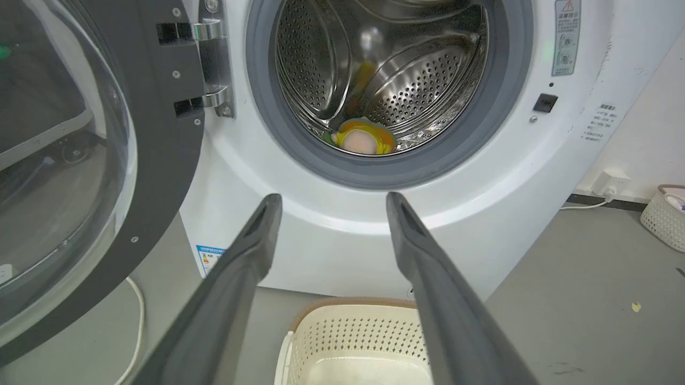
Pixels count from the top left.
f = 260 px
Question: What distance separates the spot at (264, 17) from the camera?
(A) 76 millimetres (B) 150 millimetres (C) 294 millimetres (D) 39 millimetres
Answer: C

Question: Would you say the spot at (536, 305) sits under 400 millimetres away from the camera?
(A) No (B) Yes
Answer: A

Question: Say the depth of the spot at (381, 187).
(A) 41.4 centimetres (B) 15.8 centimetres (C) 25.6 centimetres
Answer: A

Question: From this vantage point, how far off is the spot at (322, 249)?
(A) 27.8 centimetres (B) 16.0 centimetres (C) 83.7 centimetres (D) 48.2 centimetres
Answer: D

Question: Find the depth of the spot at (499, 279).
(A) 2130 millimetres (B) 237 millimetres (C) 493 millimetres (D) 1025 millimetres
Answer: C

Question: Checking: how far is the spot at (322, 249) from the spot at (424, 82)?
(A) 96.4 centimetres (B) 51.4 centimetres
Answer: B

